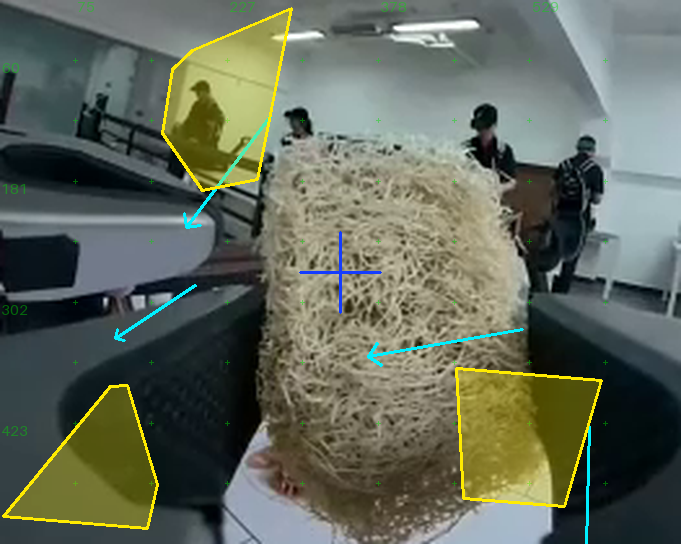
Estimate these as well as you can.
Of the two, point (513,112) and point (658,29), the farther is point (513,112).
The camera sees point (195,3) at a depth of 5.48 metres.
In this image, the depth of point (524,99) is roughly 4.38 metres.
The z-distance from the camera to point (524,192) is 4.62 metres.
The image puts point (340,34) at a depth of 4.78 metres.
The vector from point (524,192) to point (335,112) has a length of 3.63 metres.
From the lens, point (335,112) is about 6.54 metres away.
